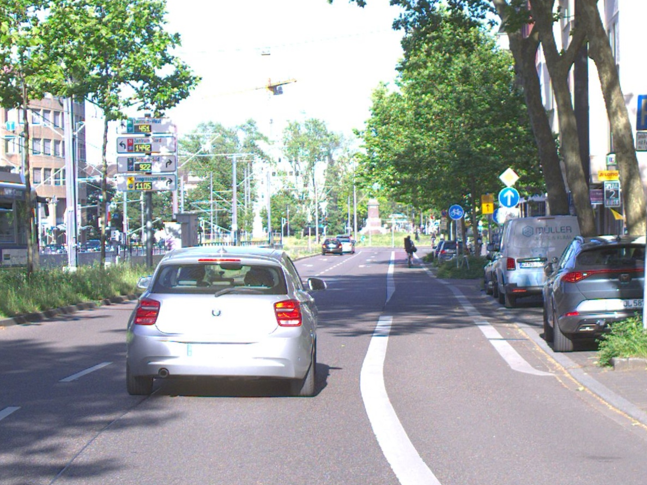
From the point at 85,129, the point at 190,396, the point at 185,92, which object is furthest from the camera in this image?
the point at 85,129

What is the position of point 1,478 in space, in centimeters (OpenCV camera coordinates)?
(-199, 145, 1148)

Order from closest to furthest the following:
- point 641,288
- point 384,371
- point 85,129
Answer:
1. point 384,371
2. point 641,288
3. point 85,129

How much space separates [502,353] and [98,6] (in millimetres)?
18947

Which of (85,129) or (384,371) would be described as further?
(85,129)

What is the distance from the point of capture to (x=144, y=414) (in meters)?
15.7

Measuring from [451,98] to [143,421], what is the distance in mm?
62666

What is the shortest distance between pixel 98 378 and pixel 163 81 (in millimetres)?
31934

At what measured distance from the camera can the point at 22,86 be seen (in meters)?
42.4

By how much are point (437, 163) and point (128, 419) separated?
62373 millimetres

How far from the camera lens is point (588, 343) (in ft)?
80.2

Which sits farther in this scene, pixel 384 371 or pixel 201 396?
pixel 384 371

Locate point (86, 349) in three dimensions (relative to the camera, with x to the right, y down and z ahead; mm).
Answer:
(-3152, 1411, 24813)

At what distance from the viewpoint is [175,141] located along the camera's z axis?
56887 mm

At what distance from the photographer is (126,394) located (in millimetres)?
17533

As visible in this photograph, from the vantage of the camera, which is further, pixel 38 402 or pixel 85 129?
pixel 85 129

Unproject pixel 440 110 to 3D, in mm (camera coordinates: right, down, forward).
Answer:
(4710, -5300, 75854)

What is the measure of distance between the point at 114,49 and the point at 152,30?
1.16 m

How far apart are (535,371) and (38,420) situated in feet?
26.0

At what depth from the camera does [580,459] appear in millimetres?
13032

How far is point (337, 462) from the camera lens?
12487mm

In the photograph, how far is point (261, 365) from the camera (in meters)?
16.4

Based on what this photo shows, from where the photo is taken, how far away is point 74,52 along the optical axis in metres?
40.8
